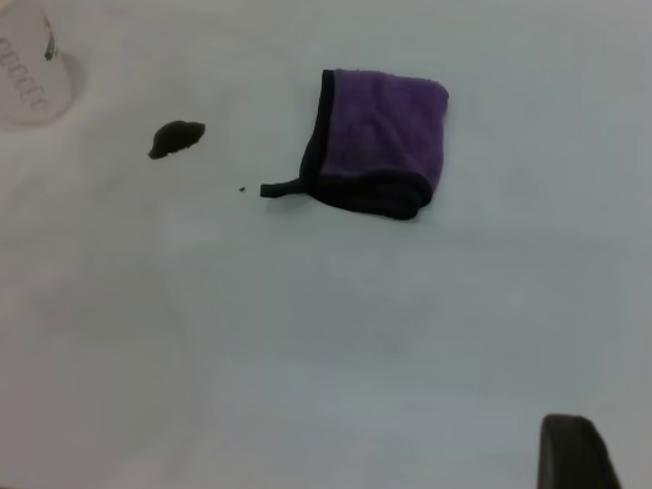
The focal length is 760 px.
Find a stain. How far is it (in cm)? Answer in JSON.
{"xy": [176, 135], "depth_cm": 61.2}
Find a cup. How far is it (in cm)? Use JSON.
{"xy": [34, 77], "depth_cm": 58.3}
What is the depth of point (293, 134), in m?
0.61
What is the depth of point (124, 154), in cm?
60.4
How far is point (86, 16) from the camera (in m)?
0.69
